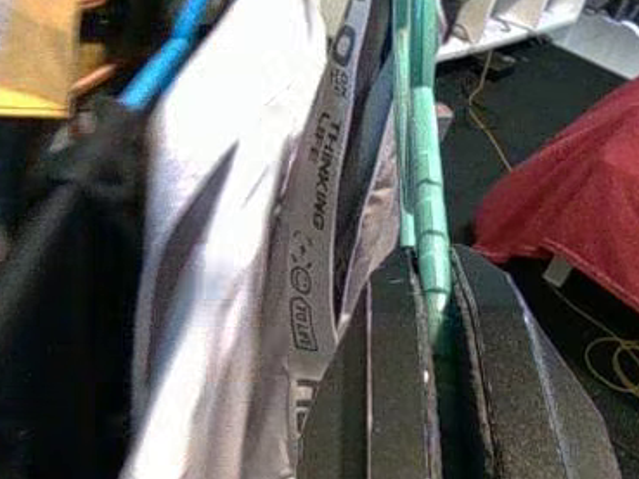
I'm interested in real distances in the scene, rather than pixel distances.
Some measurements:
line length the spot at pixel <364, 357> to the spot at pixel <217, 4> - 17 centimetres
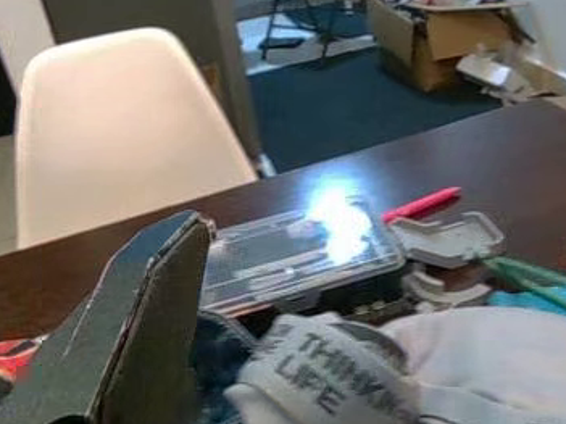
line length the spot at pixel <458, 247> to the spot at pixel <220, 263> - 16 centimetres
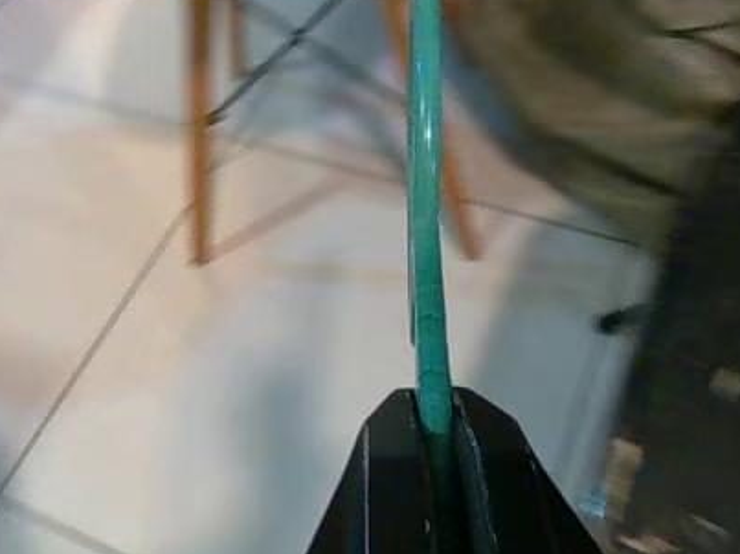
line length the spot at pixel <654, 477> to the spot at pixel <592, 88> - 54 centimetres
